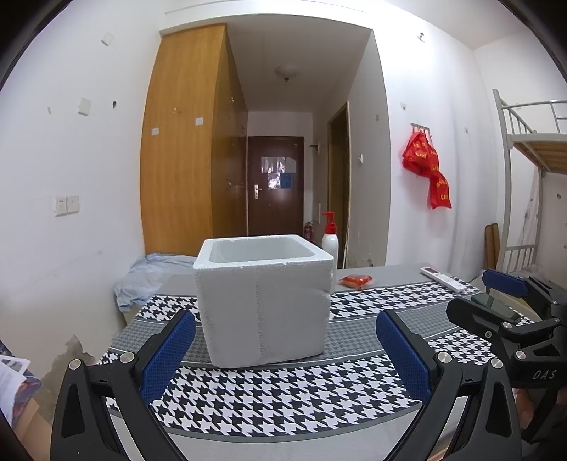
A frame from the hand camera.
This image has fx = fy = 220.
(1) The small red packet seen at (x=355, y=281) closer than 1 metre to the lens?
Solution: yes
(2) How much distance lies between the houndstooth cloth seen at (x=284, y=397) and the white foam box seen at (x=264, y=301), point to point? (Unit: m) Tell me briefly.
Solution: Close to 0.13 metres.
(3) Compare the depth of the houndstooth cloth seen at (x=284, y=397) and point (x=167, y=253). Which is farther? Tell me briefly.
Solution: Point (x=167, y=253), I'd say.
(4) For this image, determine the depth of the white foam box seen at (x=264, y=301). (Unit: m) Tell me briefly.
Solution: Roughly 0.26 metres.
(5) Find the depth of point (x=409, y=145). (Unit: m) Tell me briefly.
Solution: 1.27 metres from the camera.
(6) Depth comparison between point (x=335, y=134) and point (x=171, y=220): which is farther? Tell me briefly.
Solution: Farther: point (x=335, y=134)
